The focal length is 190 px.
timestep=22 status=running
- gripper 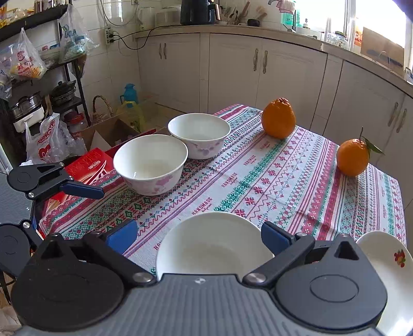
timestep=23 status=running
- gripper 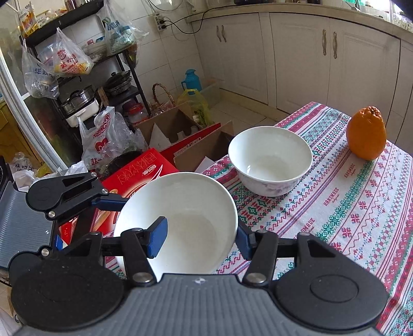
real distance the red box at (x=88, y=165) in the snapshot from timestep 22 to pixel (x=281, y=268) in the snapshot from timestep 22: 64.7 cm.
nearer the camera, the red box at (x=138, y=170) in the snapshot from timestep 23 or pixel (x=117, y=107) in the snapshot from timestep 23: The red box at (x=138, y=170) in the snapshot from timestep 23.
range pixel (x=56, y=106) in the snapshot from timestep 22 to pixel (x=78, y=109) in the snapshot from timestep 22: 20.8 cm.
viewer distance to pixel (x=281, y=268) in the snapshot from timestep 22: 6.1 cm.
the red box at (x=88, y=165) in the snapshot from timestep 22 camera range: 56.3 cm.
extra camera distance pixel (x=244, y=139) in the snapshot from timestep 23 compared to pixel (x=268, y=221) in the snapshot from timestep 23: 4.1 cm.
